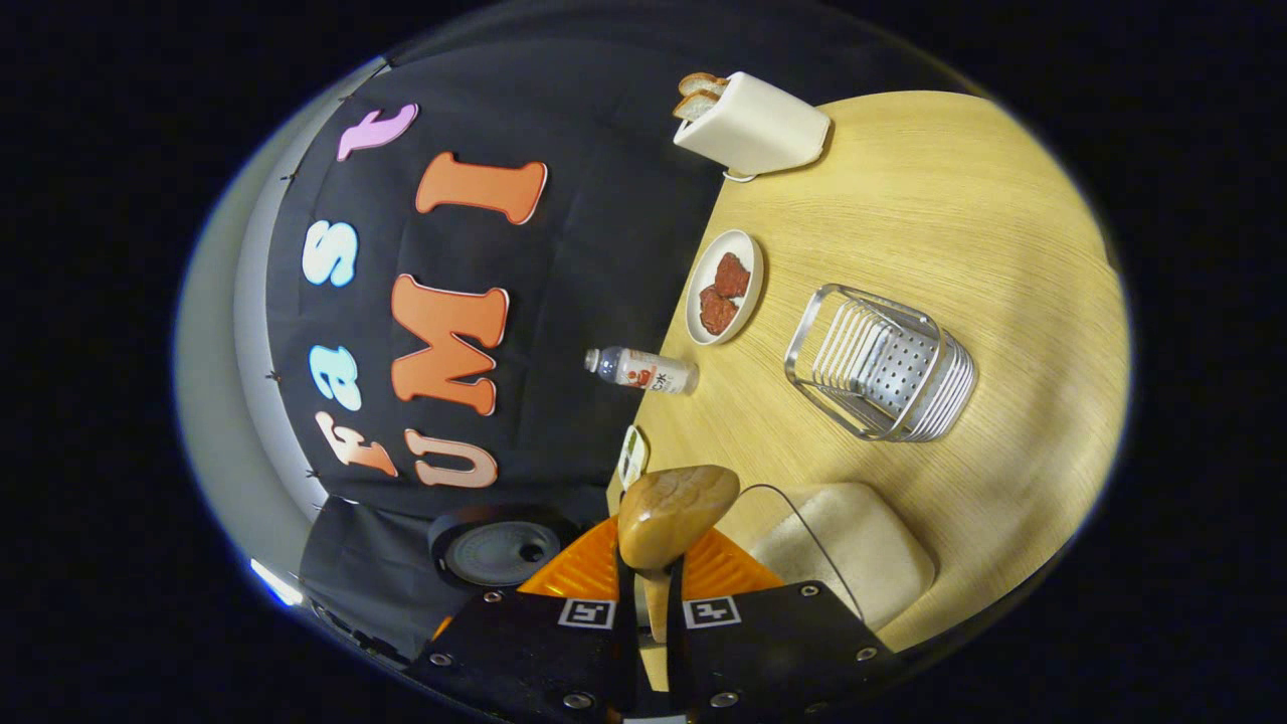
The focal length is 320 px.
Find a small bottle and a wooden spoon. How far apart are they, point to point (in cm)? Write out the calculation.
Small bottle: at (631, 368), depth: about 47.9 cm
Wooden spoon: at (677, 501), depth: about 8.5 cm
Difference across the image: about 5.2 cm
Depth difference = 47.9 - 8.5 = 39.4 cm
Straight-line distance = sqrt(difference across the image^2 + depth difference^2) = sqrt(5.2^2 + 39.4^2) = 39.7 cm
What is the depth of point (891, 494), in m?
0.17
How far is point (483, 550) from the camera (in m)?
0.36
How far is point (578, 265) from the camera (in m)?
0.61
